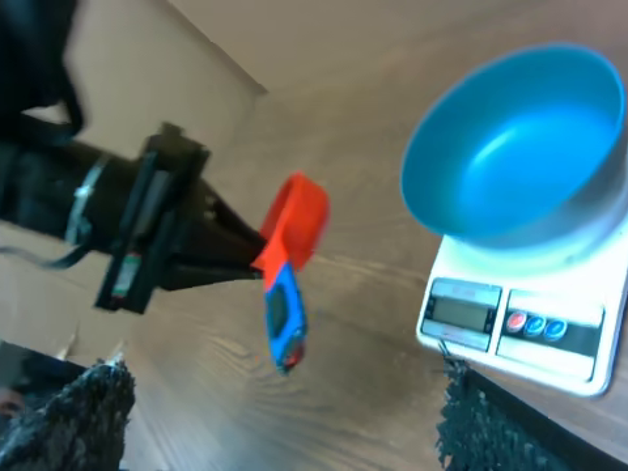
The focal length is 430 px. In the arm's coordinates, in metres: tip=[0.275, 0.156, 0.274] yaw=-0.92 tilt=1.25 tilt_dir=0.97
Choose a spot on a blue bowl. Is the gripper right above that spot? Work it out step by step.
Blue bowl: pixel (516, 138)
Where the gripper would land: below the image
Error right in the image ≈ 0.046 m
Error up in the image ≈ 0.274 m
Image right, in the arm's axes = (cos(yaw), sin(yaw)) = (cos(-0.92), sin(-0.92)) = (0.606, -0.796)
Image up, in the arm's axes = (-sin(yaw), cos(yaw)) = (0.796, 0.606)
Move = error right * image right + error up * image up = 0.046 * (0.606, -0.796) + 0.274 * (0.796, 0.606) = (0.246, 0.129) m
Target = tip + move = (0.275, 0.156) + (0.246, 0.129) = (0.521, 0.285) m
Length of the move = sqrt(0.246^2 + 0.129^2) = 0.278 m
Lined up (within 0.02 m)? 0.278 >= 0.02, so no
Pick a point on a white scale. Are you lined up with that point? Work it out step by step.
White scale: pixel (522, 312)
Where the gripper would land: below the image
Error right in the image ≈ -0.007 m
Error up in the image ≈ 0.131 m
Image right, in the arm's axes = (cos(yaw), sin(yaw)) = (cos(-0.92), sin(-0.92)) = (0.606, -0.796)
Image up, in the arm's axes = (-sin(yaw), cos(yaw)) = (0.796, 0.606)
Move = error right * image right + error up * image up = -0.007 * (0.606, -0.796) + 0.131 * (0.796, 0.606) = (0.100, 0.085) m
Target = tip + move = (0.275, 0.156) + (0.100, 0.085) = (0.375, 0.241) m
Length of the move = sqrt(0.100^2 + 0.085^2) = 0.131 m
Lined up (within 0.02 m)? 0.131 >= 0.02, so no
